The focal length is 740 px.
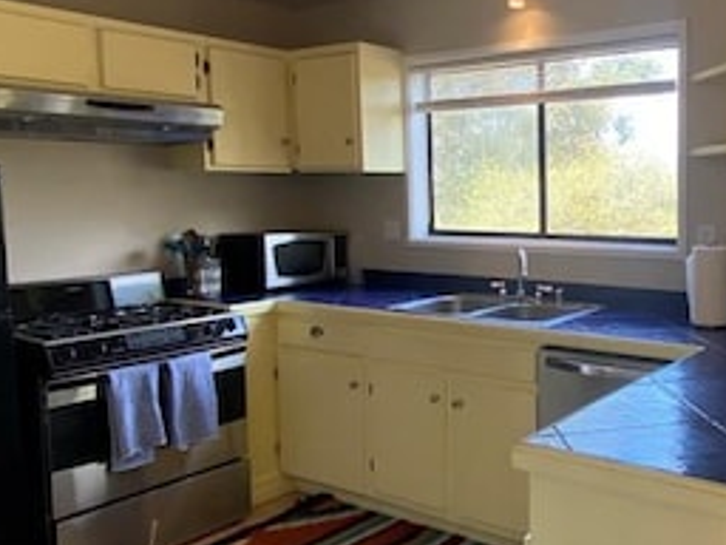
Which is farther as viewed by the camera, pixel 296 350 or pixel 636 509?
pixel 296 350

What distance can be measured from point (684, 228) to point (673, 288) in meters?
0.25

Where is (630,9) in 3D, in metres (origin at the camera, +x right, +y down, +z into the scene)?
(1.11, -1.10, 2.84)

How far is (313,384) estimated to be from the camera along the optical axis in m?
3.48

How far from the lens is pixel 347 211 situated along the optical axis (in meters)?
4.21

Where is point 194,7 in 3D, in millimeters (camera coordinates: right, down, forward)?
(-754, -1317, 3955)

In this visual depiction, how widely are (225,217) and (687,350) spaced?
8.54ft

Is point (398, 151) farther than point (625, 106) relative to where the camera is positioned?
Yes

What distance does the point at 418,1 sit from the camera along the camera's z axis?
3.68 meters

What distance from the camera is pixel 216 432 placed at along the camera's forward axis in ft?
10.8

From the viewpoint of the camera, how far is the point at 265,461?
3587 millimetres

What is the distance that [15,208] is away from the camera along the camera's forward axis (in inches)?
137

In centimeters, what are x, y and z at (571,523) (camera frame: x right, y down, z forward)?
(40, 47, 135)

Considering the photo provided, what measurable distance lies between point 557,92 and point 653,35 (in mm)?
557

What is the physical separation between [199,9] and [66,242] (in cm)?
130

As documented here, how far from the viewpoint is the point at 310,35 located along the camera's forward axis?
425 cm

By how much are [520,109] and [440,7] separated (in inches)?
25.6

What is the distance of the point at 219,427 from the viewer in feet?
10.9

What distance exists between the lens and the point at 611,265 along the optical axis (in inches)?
119

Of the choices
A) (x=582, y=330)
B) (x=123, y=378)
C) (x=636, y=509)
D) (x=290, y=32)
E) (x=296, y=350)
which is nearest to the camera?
(x=636, y=509)

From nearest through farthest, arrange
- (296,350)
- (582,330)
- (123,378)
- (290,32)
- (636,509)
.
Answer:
(636,509), (582,330), (123,378), (296,350), (290,32)

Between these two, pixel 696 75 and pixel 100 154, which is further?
pixel 100 154

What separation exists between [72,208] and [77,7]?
0.87 meters
